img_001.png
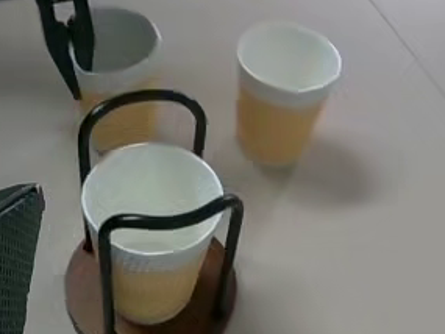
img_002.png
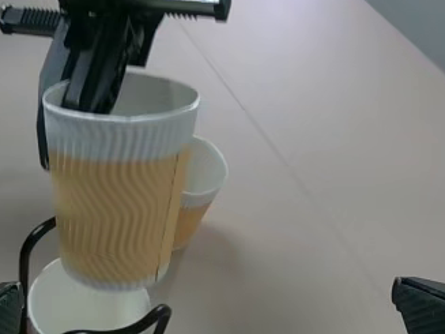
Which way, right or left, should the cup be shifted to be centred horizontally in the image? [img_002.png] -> right
